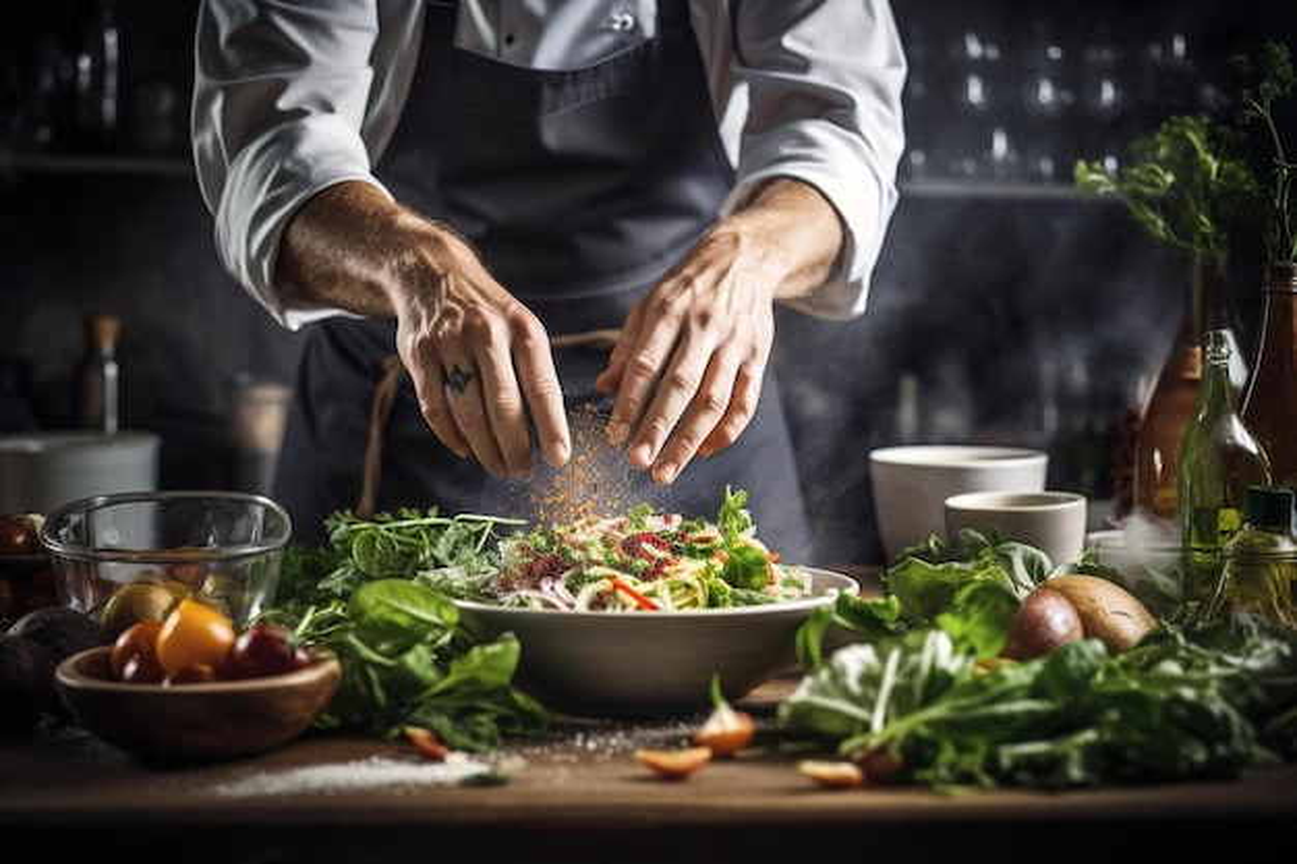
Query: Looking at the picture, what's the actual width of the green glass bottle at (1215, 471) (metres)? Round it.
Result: 0.06 metres, roughly.
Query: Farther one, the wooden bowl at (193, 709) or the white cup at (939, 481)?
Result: The farther one is the white cup.
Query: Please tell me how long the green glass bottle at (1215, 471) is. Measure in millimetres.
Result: I make the green glass bottle at (1215, 471) about 196 millimetres.
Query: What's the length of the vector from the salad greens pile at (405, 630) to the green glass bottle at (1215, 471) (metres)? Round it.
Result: Just about 0.58 metres.
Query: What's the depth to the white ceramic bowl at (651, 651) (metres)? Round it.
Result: Roughly 1.47 metres.
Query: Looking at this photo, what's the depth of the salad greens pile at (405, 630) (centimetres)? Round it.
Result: It's about 150 centimetres away.
